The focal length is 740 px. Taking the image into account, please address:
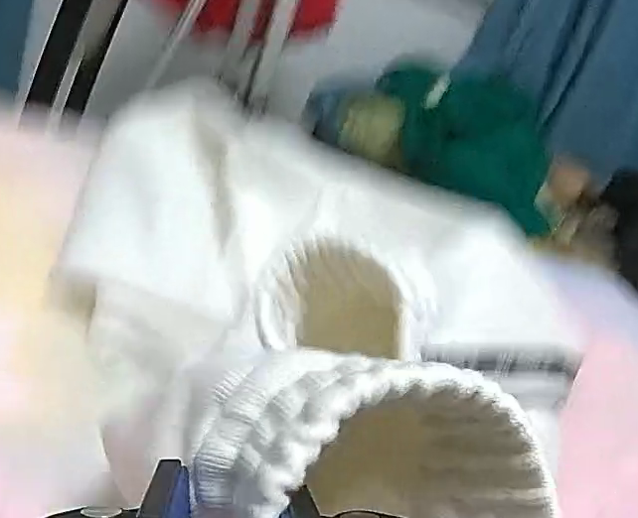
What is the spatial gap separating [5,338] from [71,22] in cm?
79.1

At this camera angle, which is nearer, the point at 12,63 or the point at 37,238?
the point at 37,238

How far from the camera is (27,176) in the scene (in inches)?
22.07

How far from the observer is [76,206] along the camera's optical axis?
523mm

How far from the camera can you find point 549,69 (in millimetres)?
1842

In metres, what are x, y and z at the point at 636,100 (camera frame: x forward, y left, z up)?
(1.842, -0.848, 0.426)

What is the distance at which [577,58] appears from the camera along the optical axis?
1.81m

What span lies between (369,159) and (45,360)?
4.247 ft

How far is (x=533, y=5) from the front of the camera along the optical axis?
1.73m

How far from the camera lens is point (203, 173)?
21.63 inches

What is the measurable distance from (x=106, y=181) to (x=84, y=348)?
0.508ft

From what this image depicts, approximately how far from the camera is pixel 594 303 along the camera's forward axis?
75.9 centimetres

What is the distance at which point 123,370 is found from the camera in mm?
416

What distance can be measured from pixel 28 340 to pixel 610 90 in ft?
5.86

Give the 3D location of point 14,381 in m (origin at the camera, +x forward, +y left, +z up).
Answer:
(0.371, 0.161, -0.064)

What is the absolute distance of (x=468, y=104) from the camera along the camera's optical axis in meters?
1.61

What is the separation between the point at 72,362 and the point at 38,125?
324 millimetres

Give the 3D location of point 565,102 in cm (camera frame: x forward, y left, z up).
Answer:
(185.5, -64.6, 40.9)

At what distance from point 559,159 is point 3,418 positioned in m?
1.79
